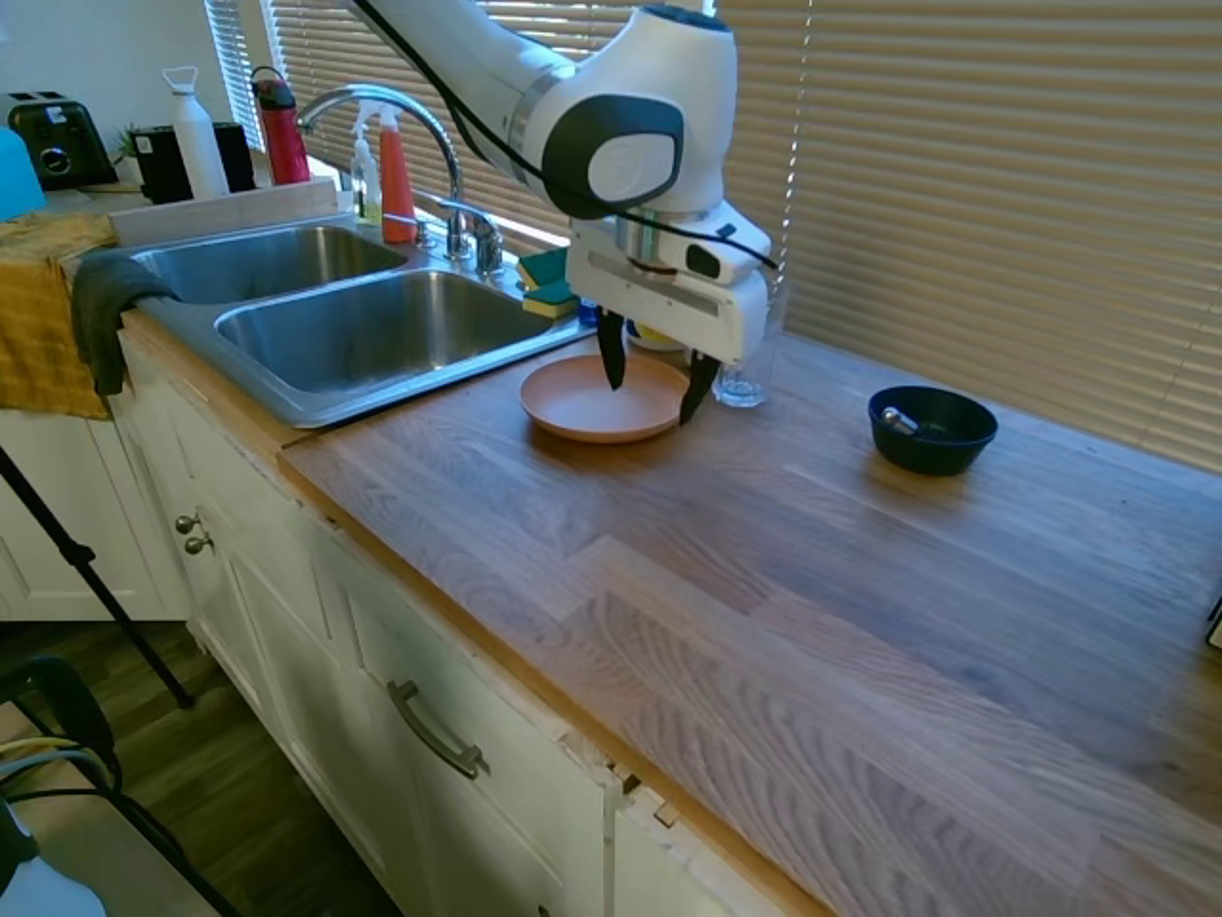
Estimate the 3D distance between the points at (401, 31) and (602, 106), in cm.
14.4
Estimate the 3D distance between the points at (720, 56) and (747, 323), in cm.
19.5
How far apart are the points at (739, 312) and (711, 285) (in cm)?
3.1
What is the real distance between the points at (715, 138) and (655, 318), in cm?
16.7
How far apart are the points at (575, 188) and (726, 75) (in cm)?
13.9
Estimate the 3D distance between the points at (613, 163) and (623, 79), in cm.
5.4
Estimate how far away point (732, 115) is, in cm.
56.0
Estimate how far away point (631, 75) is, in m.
0.505
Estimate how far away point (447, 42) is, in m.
0.524
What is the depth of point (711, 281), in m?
0.606
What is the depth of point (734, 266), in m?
0.582
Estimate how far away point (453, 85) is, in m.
0.551
